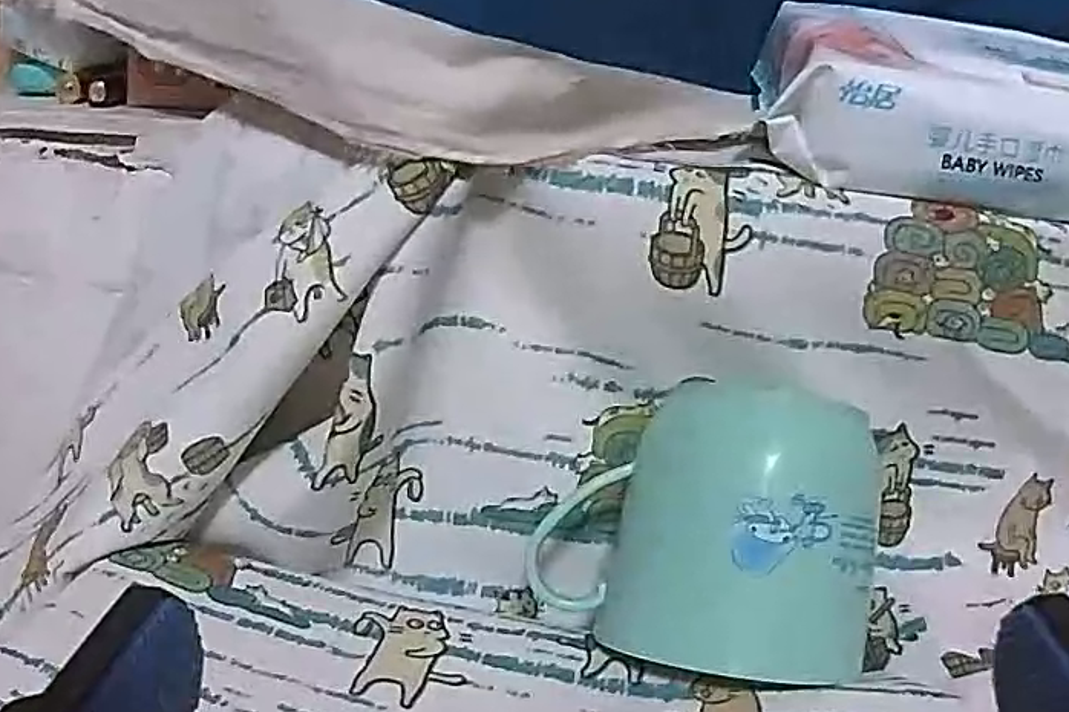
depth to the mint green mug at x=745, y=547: 0.269 metres.
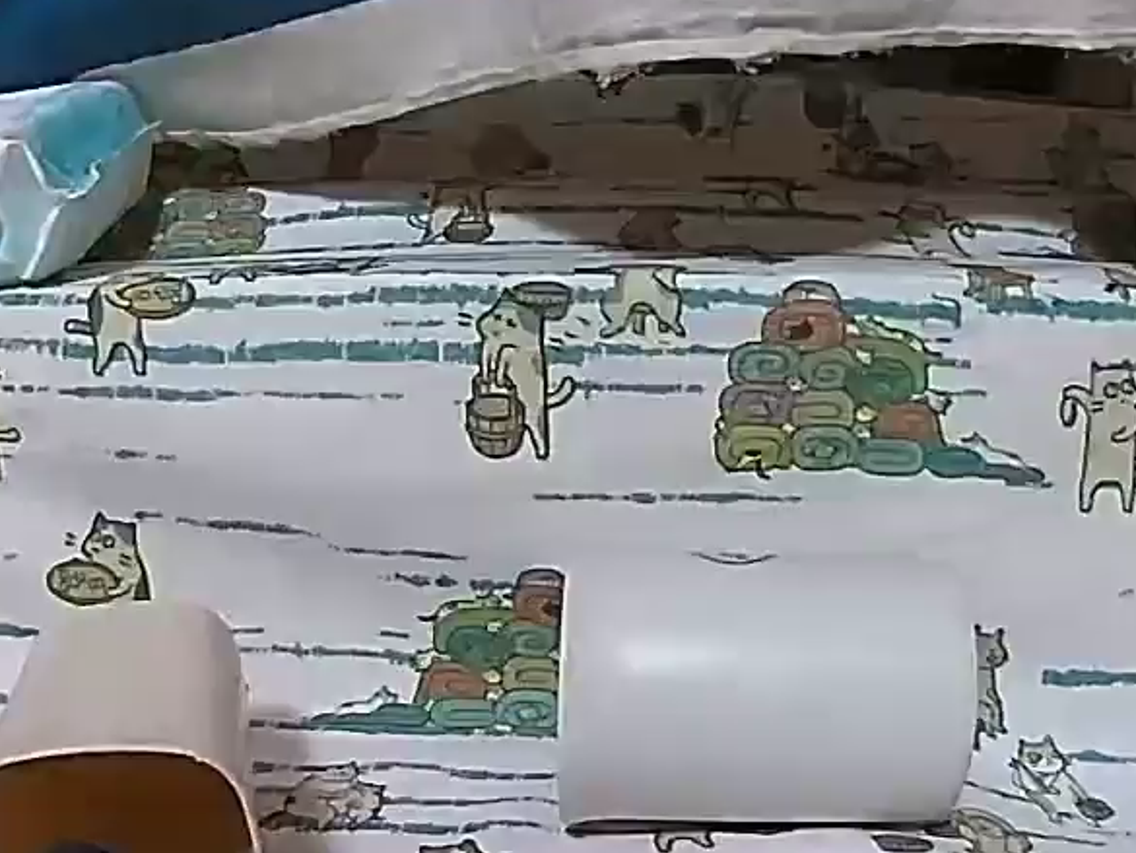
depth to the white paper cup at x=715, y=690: 0.302 metres.
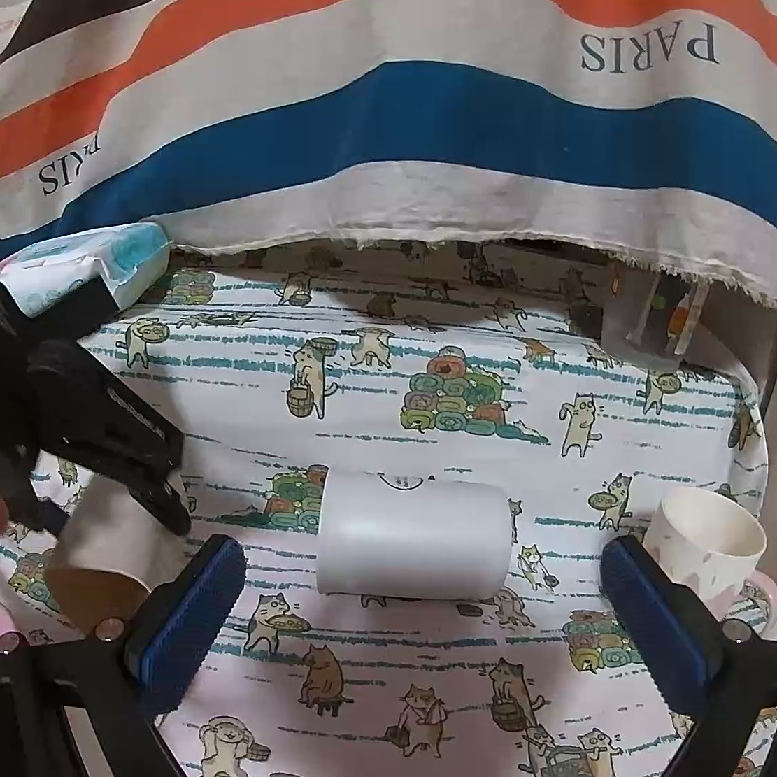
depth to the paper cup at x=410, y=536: 0.229 metres.
